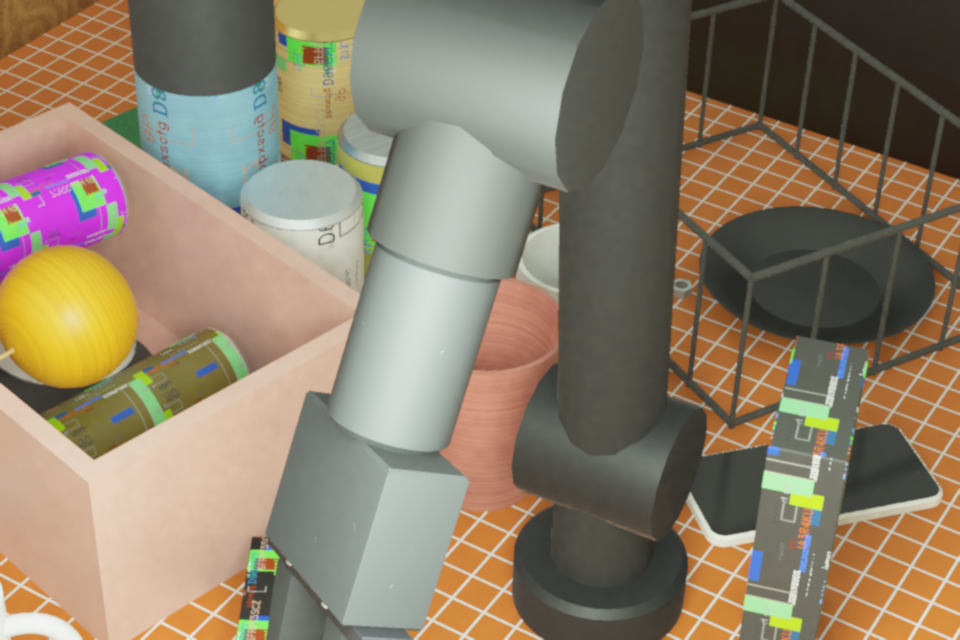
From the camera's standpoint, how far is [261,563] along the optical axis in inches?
41.18

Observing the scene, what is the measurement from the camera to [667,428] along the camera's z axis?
0.966 m

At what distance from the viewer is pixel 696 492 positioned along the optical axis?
44.40 inches

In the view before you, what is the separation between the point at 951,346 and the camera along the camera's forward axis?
1.256 meters

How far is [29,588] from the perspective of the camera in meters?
1.065

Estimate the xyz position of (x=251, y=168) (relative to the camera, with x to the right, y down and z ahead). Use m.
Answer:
(-0.143, -0.095, 1.223)

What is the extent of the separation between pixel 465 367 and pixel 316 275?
419 millimetres

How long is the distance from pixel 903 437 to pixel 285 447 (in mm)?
376

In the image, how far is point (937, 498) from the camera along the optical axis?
44.52 inches

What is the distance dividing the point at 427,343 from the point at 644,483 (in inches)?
12.23

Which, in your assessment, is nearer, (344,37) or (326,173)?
(326,173)

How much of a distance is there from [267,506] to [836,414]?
32.3 centimetres

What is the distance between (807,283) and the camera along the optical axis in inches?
51.16

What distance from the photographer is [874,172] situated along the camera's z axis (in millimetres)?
1416

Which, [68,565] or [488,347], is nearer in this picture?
[68,565]

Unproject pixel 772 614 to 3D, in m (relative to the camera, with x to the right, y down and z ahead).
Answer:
(0.145, 0.146, 0.972)

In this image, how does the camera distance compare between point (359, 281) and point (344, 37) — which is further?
point (344, 37)
